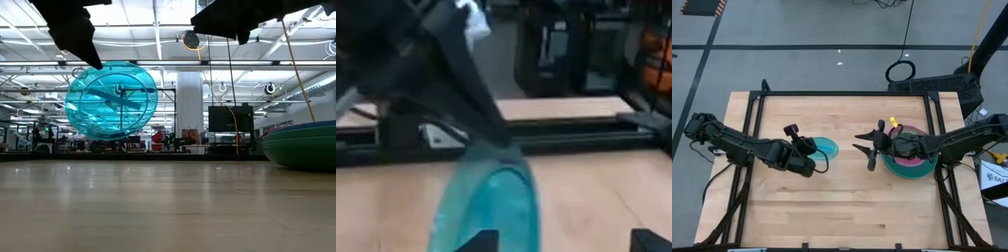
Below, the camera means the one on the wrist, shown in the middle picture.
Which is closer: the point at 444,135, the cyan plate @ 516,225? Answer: The cyan plate @ 516,225
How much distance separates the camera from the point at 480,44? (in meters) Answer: Roughly 3.535 m
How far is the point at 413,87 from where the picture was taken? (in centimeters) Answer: Roughly 26.1 cm
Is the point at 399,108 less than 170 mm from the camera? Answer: No
